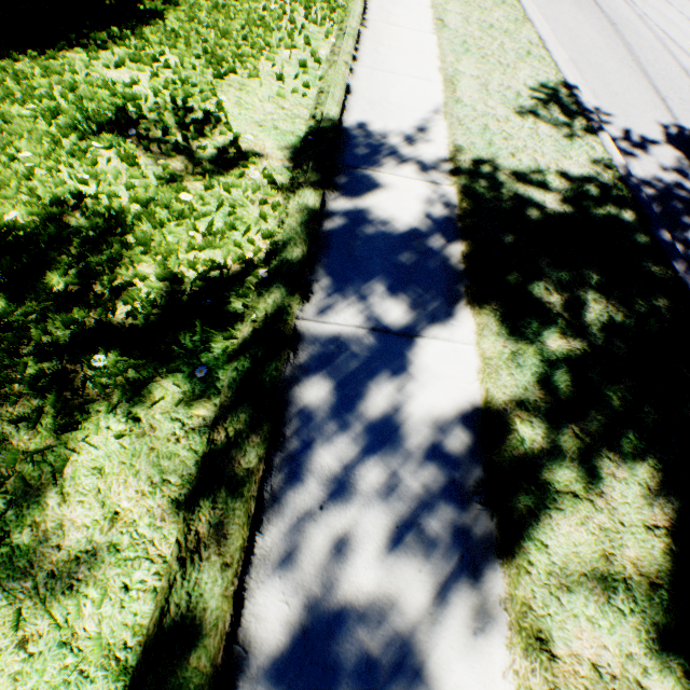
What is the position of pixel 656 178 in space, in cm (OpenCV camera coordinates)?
(371, -199, 411)

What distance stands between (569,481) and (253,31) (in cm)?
613

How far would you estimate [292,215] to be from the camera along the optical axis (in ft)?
8.91

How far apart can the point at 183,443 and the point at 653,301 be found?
139 inches

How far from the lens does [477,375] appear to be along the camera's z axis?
2.14 m

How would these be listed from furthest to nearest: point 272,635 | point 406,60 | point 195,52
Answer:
1. point 406,60
2. point 195,52
3. point 272,635

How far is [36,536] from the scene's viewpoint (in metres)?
1.50

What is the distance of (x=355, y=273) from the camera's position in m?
2.46

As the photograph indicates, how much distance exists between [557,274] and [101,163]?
383 centimetres

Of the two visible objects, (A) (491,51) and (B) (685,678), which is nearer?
(B) (685,678)

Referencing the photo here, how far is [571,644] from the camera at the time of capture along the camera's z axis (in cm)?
148

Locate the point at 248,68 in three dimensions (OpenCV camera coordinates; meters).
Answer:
(-1.10, -3.16, 3.94)

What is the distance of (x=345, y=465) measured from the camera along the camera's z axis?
175 centimetres

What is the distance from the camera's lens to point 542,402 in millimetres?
2100

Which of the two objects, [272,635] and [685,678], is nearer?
[272,635]

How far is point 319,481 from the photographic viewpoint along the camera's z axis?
1.69 metres

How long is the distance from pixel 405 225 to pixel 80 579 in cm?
288

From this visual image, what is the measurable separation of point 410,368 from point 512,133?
3.52 meters

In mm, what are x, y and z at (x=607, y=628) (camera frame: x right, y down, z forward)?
(1163, 1254, 1528)

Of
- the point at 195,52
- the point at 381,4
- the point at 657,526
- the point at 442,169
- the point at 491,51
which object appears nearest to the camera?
the point at 657,526

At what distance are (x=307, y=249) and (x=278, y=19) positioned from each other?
4.72 m

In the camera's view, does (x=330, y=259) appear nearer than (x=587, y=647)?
No

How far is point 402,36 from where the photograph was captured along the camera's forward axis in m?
5.16
